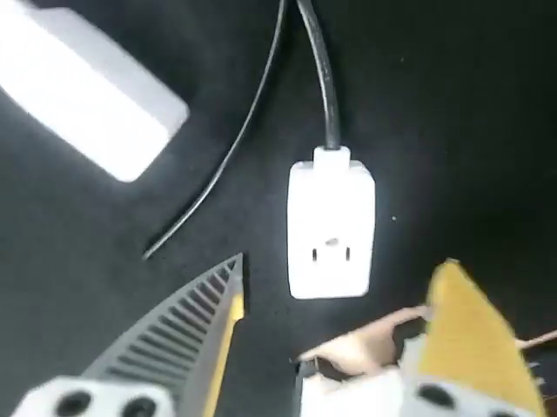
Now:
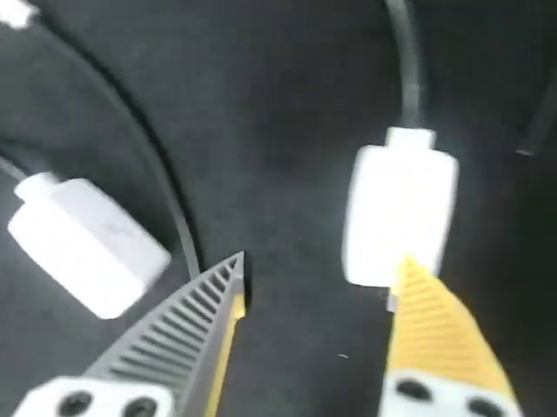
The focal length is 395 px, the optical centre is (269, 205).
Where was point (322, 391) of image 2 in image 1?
hidden
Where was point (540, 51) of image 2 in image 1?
out of view
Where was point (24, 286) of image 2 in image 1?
[17, 164]
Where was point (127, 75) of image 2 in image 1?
out of view
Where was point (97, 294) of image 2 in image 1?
[109, 146]
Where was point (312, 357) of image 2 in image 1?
hidden
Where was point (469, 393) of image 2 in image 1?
on the gripper
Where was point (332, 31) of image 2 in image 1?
out of view
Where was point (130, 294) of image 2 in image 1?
[151, 143]
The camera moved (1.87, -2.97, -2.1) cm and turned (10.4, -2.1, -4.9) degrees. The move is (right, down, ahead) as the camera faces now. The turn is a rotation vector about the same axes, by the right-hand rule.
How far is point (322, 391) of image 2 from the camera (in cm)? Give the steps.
Match in image 1: hidden, so can't triangulate
Depth ≈ 18.0 cm
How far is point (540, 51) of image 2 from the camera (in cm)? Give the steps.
Match in image 1: out of view, so can't triangulate
Depth ≈ 13.2 cm
